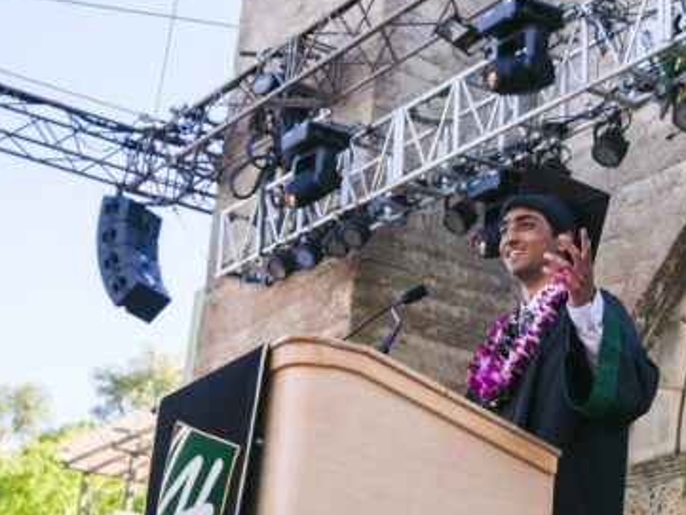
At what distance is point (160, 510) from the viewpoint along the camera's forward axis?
284 cm

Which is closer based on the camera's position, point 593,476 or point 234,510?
point 234,510

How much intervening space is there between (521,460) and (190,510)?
2.11 feet

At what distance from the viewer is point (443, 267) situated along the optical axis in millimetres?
13398

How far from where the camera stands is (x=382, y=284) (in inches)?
512

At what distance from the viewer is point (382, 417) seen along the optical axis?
8.00 feet

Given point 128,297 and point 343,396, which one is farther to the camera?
point 128,297

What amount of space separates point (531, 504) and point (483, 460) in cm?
14

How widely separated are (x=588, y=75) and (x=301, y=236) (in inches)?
153

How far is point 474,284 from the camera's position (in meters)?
13.5

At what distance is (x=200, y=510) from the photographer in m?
2.59

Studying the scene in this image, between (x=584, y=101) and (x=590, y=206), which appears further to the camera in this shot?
(x=584, y=101)

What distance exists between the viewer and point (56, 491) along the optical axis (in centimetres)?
4063

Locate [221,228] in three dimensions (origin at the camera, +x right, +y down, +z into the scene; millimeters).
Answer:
(-1325, -308, 15177)

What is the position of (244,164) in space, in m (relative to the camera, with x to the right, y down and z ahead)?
(-1.07, -1.01, 15.16)

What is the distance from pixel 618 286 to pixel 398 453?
8919 mm

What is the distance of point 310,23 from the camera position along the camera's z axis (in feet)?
47.8

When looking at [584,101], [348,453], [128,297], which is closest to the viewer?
[348,453]

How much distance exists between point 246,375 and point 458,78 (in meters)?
8.89

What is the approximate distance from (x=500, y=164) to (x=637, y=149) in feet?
3.77

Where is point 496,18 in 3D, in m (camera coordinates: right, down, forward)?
(1.12, -1.74, 9.99)

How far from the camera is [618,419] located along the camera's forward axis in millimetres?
2829

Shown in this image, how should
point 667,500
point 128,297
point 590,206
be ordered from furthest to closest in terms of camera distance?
1. point 128,297
2. point 667,500
3. point 590,206
